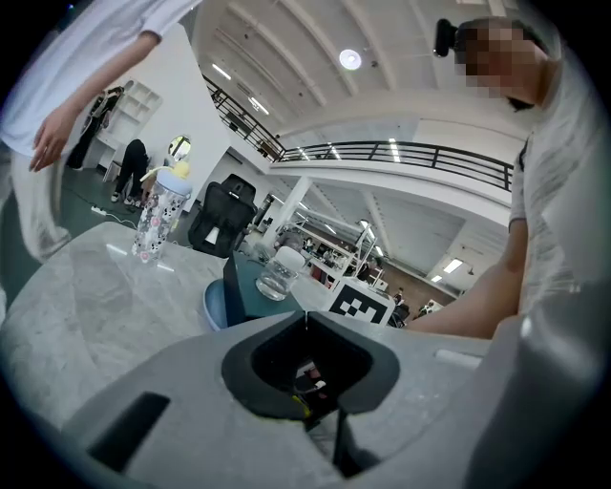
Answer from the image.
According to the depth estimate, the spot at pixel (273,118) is 5.14 meters from the camera.
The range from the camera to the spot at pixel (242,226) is 1.39 meters.
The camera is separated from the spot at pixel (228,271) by 0.33 meters.
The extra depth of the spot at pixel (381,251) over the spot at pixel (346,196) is 1.03 meters.
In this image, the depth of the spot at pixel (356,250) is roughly 2.14 meters.
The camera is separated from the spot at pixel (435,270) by 3.73 meters.
